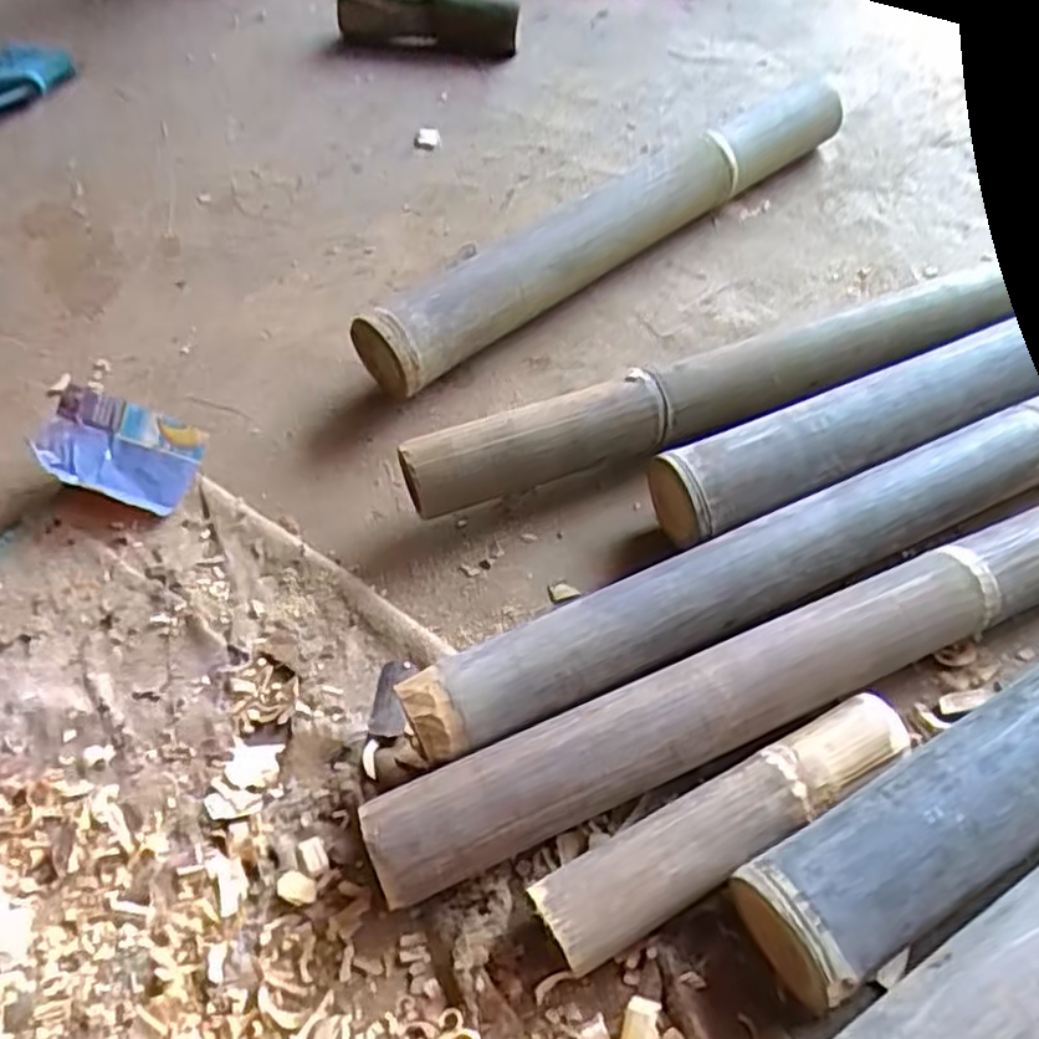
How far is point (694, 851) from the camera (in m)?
0.462
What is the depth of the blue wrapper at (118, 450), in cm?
68.5
